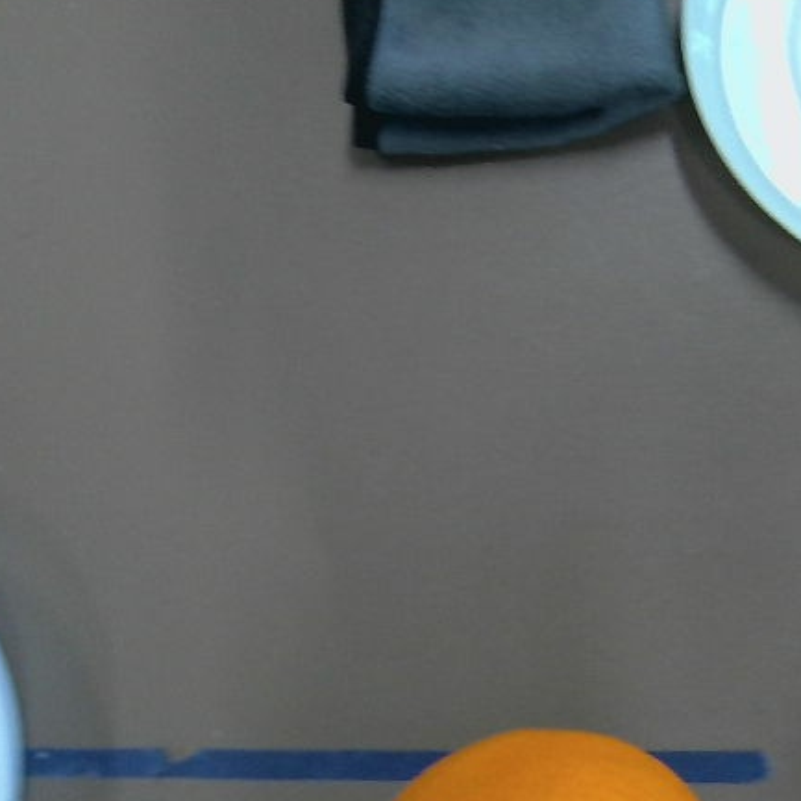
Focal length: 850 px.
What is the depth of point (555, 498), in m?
0.28
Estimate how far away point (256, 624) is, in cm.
28.9
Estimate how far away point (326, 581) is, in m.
0.29
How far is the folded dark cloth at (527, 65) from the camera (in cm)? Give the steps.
Real size ~ 11.0 cm
Edges: (346, 65), (677, 65)
Apparent size = 677 - 346 = 331 px
Depth = focal length * real size / apparent size = 850 * 11.0 / 331 = 28.2 cm
